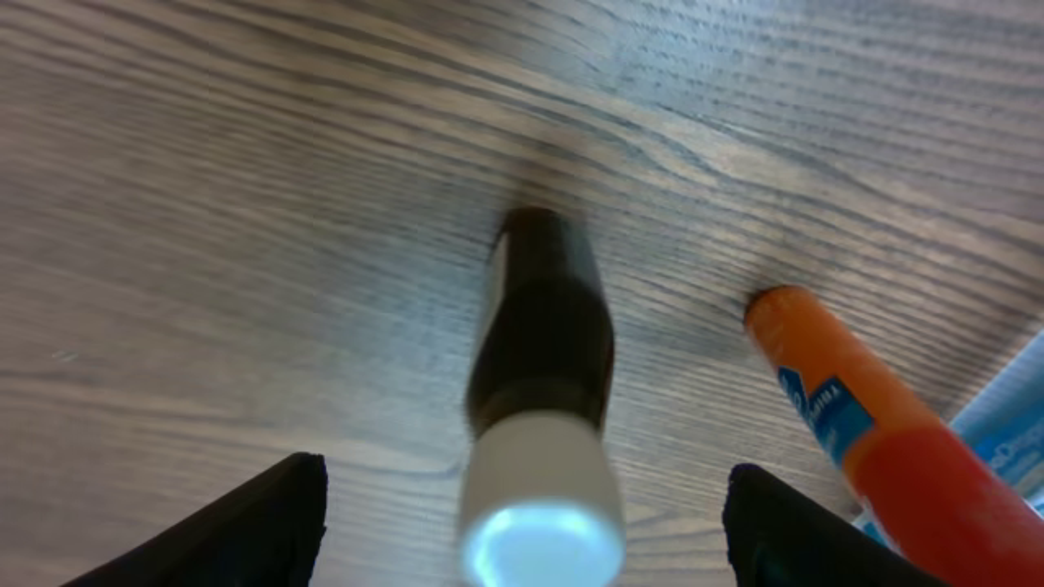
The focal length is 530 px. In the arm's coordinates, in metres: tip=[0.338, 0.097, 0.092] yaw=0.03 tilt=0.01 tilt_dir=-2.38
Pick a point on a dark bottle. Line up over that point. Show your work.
Dark bottle: pixel (542, 519)
Spot straight below the gripper: (519, 483)
Offset right in the picture ≈ 0.003 m
Offset up in the picture ≈ 0.005 m (measured in the arm's xy plane; from this camera angle, the point appears below the landing spot)
Picture right, in the arm's axes = (cos(yaw), sin(yaw)) = (cos(0.03), sin(0.03)) = (1.000, 0.030)
Picture up, in the arm's axes = (-sin(yaw), cos(yaw)) = (-0.030, 1.000)
Move = offset right * picture right + offset up * picture up = 0.003 * (1.000, 0.030) + 0.005 * (-0.030, 1.000) = (0.003, 0.005) m
Target = tip + move = (0.338, 0.097) + (0.003, 0.005) = (0.341, 0.102) m
Length of the move = sqrt(0.003^2 + 0.005^2) = 0.006 m
Lined up already (within 0.02 m)? 0.006 < 0.02, so yes
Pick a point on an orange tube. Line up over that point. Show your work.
Orange tube: pixel (958, 522)
Spot straight below the gripper: (519, 483)
Offset right in the picture ≈ 0.089 m
Offset up in the picture ≈ -0.015 m
Picture right, in the arm's axes = (cos(yaw), sin(yaw)) = (cos(0.03), sin(0.03)) = (1.000, 0.030)
Picture up, in the arm's axes = (-sin(yaw), cos(yaw)) = (-0.030, 1.000)
Move = offset right * picture right + offset up * picture up = 0.089 * (1.000, 0.030) + (-0.015) * (-0.030, 1.000) = (0.089, -0.012) m
Target = tip + move = (0.338, 0.097) + (0.089, -0.012) = (0.427, 0.085) m
Length of the move = sqrt(0.089^2 + (-0.012)^2) = 0.090 m
Lined up already (within 0.02 m)? 0.090 >= 0.02, so no
